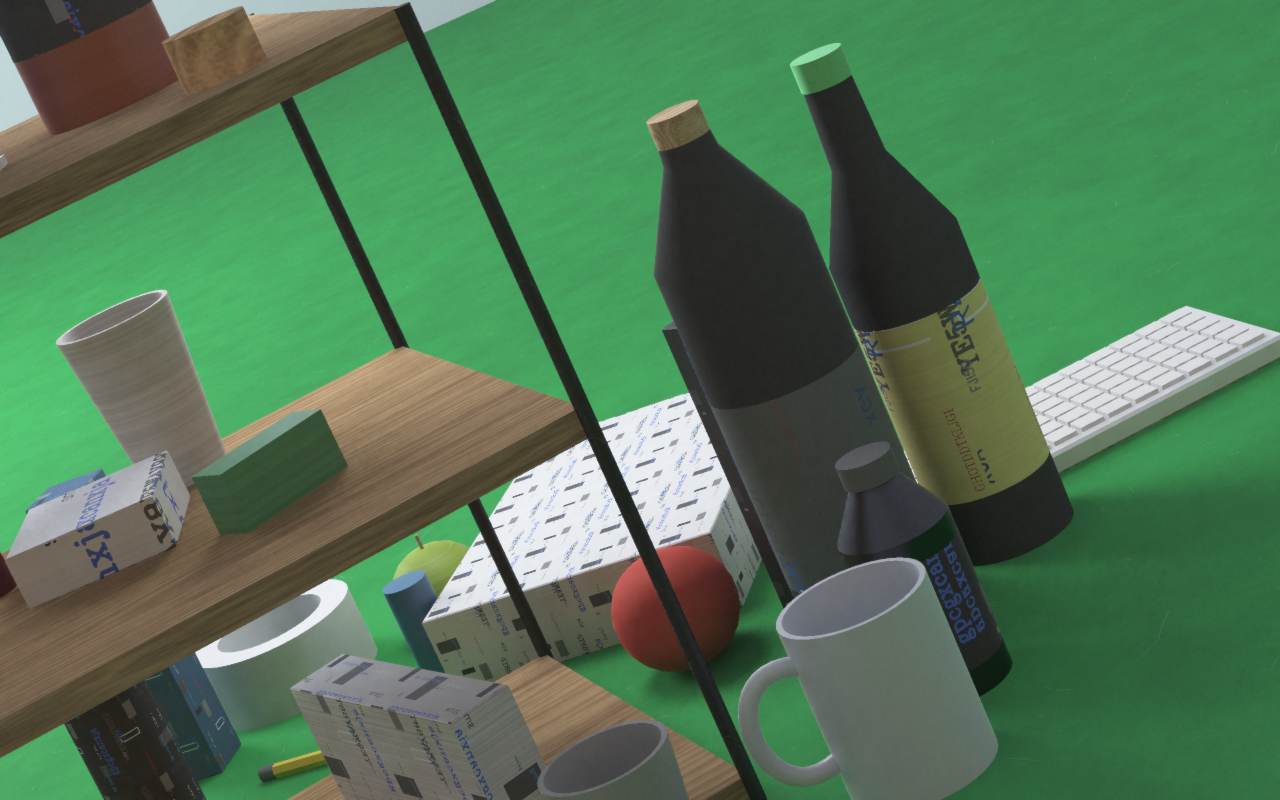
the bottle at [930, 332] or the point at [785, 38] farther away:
the point at [785, 38]
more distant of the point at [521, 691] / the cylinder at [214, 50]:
the point at [521, 691]
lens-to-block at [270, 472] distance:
4.5 feet
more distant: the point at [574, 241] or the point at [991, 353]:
the point at [574, 241]
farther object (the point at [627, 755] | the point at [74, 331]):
the point at [74, 331]
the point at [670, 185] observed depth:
4.8 feet
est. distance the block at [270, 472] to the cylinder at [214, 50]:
0.7 feet
